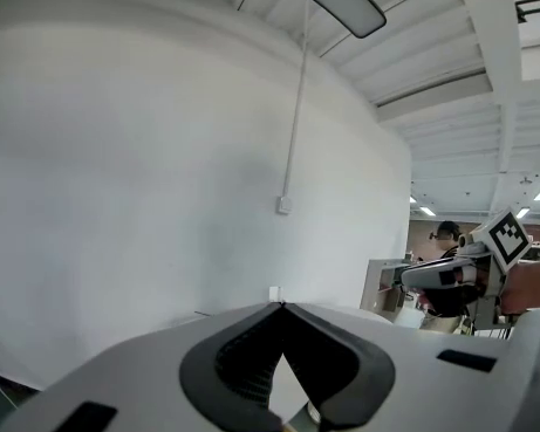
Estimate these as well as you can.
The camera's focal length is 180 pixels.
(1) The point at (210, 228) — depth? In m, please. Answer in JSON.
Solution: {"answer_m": 0.796}
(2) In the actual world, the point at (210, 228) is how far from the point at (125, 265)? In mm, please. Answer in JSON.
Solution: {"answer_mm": 397}
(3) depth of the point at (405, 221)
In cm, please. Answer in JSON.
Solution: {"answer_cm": 190.3}
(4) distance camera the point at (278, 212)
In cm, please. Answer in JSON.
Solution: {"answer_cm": 96.7}
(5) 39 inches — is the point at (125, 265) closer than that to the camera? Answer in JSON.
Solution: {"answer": true}
